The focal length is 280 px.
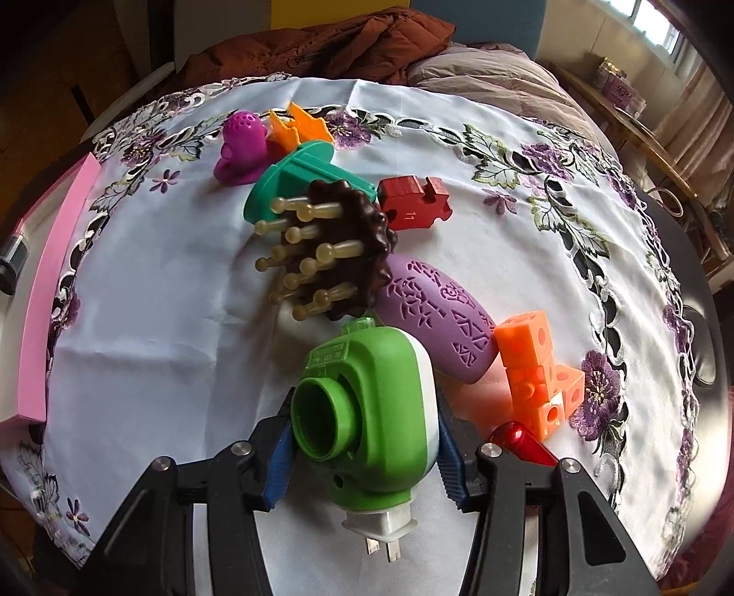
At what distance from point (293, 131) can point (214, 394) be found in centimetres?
17.4

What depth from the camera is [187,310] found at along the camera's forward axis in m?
0.135

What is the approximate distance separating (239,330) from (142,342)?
6.5 centimetres

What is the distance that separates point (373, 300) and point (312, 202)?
0.047m

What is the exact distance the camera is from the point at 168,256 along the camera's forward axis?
0.146m

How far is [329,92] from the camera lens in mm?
227

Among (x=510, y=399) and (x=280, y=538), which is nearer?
(x=280, y=538)

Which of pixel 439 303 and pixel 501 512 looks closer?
pixel 501 512

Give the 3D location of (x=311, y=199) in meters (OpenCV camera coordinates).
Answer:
(-0.022, -0.049, 0.106)

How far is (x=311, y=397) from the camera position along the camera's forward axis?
0.089m

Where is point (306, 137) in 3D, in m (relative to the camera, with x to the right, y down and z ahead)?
(-0.042, -0.131, 0.169)

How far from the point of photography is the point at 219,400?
0.120 meters

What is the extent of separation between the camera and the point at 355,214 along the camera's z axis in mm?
101

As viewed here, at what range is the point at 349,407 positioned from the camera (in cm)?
7.8

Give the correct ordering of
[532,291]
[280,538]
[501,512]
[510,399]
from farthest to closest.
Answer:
[532,291] > [510,399] > [280,538] > [501,512]

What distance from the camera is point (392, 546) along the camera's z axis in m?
0.083

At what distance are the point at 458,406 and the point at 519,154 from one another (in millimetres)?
238
